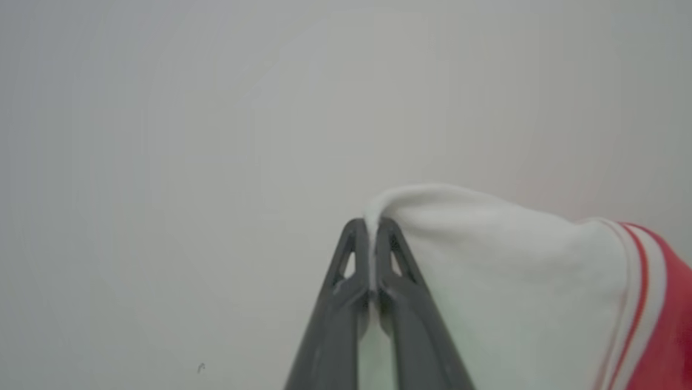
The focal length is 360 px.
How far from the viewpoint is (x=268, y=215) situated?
0.254m

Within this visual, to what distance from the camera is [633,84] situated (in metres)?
0.222

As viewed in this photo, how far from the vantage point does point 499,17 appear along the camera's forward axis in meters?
0.222

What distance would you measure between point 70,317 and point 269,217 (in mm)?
163

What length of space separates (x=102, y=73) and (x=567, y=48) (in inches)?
12.06

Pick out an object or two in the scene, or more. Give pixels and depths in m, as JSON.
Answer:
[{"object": "pale blank wall", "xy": [123, 103], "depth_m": 0.243}]

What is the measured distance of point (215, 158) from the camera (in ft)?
0.816

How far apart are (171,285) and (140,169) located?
0.274 ft

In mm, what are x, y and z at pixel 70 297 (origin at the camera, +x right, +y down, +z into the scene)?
(-193, 72, 264)

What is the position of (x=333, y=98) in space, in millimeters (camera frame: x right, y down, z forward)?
(-8, -64, 238)

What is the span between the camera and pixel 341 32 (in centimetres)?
22.9

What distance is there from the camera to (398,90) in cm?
23.3

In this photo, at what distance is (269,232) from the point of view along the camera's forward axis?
0.839ft

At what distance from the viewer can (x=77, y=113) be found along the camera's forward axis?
242mm

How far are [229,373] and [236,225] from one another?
0.384ft

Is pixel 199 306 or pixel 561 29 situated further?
pixel 199 306
